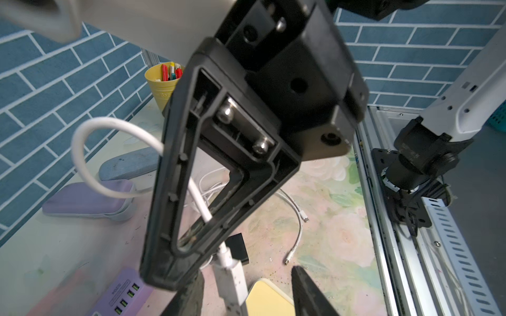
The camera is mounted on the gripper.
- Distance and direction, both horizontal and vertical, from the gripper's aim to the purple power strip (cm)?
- 18.2 centimetres to the left, then 19.0 centimetres down
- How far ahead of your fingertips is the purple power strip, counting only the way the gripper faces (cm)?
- 9.0 centimetres
